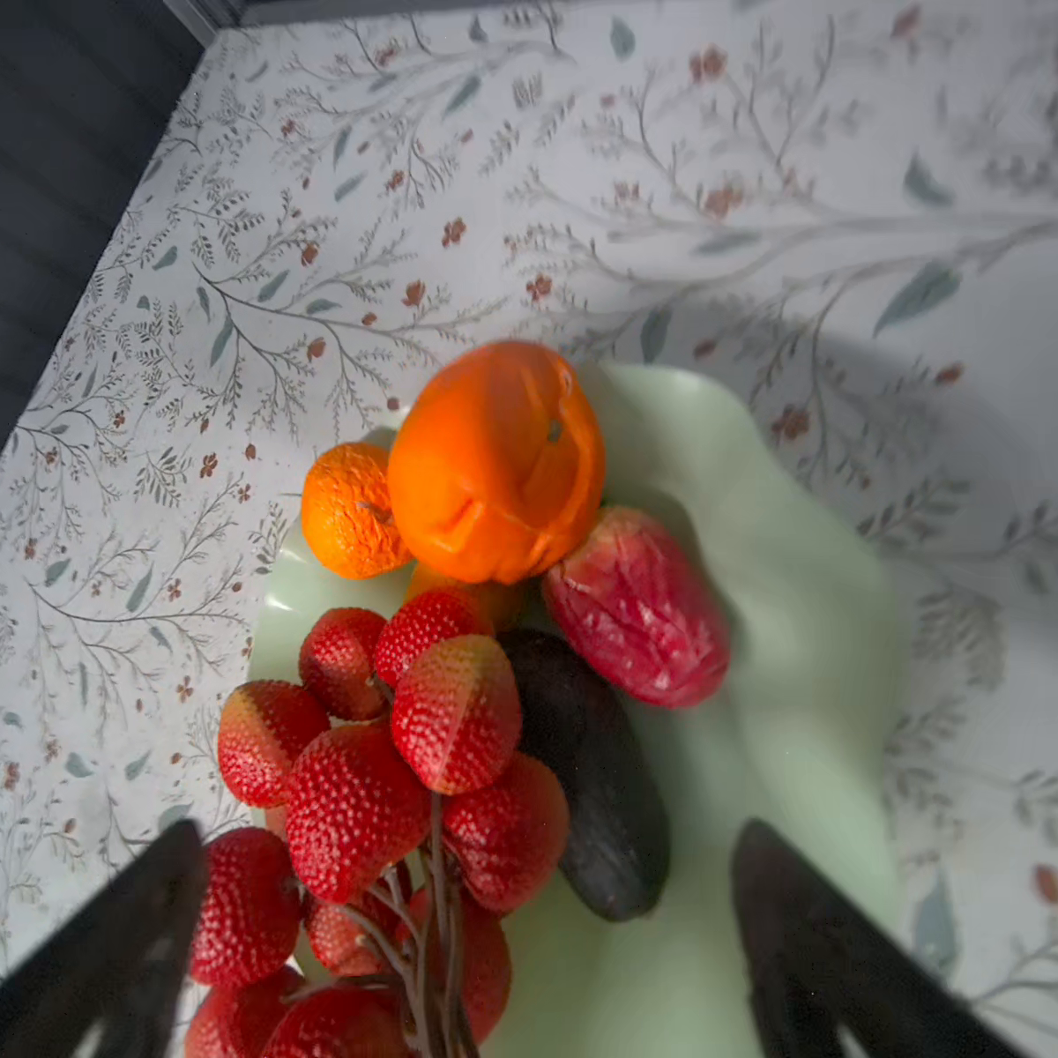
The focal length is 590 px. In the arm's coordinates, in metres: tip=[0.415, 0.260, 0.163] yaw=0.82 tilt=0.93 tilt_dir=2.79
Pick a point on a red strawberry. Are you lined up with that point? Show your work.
Red strawberry: pixel (458, 717)
Going straight down, the gripper lands at: (631, 804)
Gap right in the image ~ -0.027 m
Gap up in the image ~ 0.023 m
Image right, in the arm's axes = (cos(yaw), sin(yaw)) = (cos(0.82), sin(0.82)) = (0.682, 0.731)
Image up, in the arm's axes = (-sin(yaw), cos(yaw)) = (-0.731, 0.682)
Move = gap right * image right + gap up * image up = -0.027 * (0.682, 0.731) + 0.023 * (-0.731, 0.682) = (-0.035, -0.004) m
Goal = tip + move = (0.415, 0.260) + (-0.035, -0.004) = (0.380, 0.256) m
Length of the move = sqrt((-0.035)**2 + (-0.004)**2) = 0.035 m
Lined up (within 0.02 m)? 0.035 >= 0.02, so no
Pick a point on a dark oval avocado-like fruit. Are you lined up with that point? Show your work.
Dark oval avocado-like fruit: pixel (591, 778)
Going straight down, the gripper lands at: (631, 804)
Gap right in the image ~ -0.010 m
Gap up in the image ~ 0.007 m
Image right, in the arm's axes = (cos(yaw), sin(yaw)) = (cos(0.82), sin(0.82)) = (0.682, 0.731)
Image up, in the arm's axes = (-sin(yaw), cos(yaw)) = (-0.731, 0.682)
Move = gap right * image right + gap up * image up = -0.010 * (0.682, 0.731) + 0.007 * (-0.731, 0.682) = (-0.012, -0.003) m
Goal = tip + move = (0.415, 0.260) + (-0.012, -0.003) = (0.403, 0.257) m
Length of the move = sqrt((-0.012)**2 + (-0.003)**2) = 0.012 m
Lined up (within 0.02 m)? 0.012 < 0.02, so yes
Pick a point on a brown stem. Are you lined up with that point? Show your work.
Brown stem: pixel (433, 880)
Going straight down, the gripper lands at: (631, 804)
Gap right in the image ~ -0.038 m
Gap up in the image ~ -0.014 m
Image right, in the arm's axes = (cos(yaw), sin(yaw)) = (cos(0.82), sin(0.82)) = (0.682, 0.731)
Image up, in the arm's axes = (-sin(yaw), cos(yaw)) = (-0.731, 0.682)
Move = gap right * image right + gap up * image up = -0.038 * (0.682, 0.731) + (-0.014) * (-0.731, 0.682) = (-0.016, -0.037) m
Goal = tip + move = (0.415, 0.260) + (-0.016, -0.037) = (0.399, 0.223) m
Length of the move = sqrt((-0.016)**2 + (-0.037)**2) = 0.040 m
Lined up (within 0.02 m)? 0.040 >= 0.02, so no
